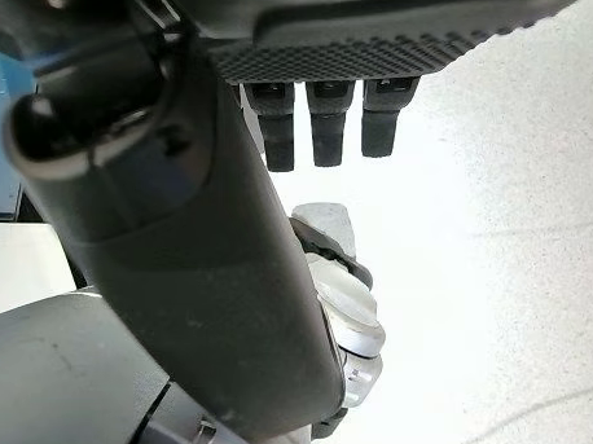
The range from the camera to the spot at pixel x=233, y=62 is 3.1 inches.
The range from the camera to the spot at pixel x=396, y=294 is 25.2 inches.
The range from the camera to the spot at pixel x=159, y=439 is 3.3 inches.
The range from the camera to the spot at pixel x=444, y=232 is 25.2 inches.
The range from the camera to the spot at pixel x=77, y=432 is 3.1 inches.
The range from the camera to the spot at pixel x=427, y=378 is 24.5 inches.
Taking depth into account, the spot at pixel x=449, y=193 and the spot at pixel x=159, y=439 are 25.0 inches apart.
